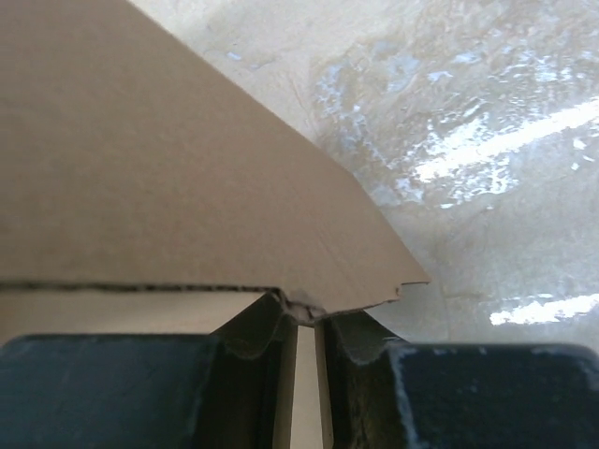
> Please verify whether the lens is less than 40 cm from the spot at pixel (361, 39).
yes
> Check if the spot at pixel (207, 390) is closer to camera than the spot at pixel (396, 114).
yes
> camera to the spot at pixel (408, 303) distance pls
No need to be exact.
16 cm
> Guess how far the spot at pixel (422, 253) is from the lens. No need to be exact.
16 cm
